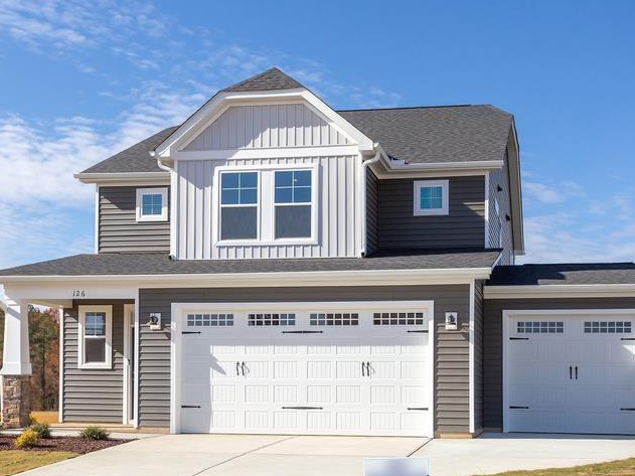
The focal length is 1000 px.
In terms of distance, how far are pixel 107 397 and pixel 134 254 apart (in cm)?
318

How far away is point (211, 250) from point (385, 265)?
369 cm

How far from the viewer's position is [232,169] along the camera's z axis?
19.9 m

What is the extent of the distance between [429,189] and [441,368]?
4.70m

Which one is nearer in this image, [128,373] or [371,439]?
[371,439]

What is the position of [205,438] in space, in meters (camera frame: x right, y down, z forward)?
(-2.03, 3.64, 18.15)

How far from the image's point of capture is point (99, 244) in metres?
22.5

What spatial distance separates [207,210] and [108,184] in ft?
11.8

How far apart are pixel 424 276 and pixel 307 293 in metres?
2.22

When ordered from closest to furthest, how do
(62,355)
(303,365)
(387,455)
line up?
1. (387,455)
2. (303,365)
3. (62,355)

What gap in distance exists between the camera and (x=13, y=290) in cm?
1965

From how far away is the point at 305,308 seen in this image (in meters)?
18.7

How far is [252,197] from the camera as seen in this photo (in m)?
19.9

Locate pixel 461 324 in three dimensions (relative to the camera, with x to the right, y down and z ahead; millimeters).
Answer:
(2560, 1541, 17943)

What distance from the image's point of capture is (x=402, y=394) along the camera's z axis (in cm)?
1824

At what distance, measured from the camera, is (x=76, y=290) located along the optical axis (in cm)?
1954

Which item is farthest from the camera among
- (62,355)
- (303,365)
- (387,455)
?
(62,355)

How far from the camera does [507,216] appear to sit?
26.9m

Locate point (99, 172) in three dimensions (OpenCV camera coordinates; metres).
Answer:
(-4.87, -1.46, 22.22)

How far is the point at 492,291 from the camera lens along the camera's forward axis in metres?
19.8

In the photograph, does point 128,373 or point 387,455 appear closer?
point 387,455

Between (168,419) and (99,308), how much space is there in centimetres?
405
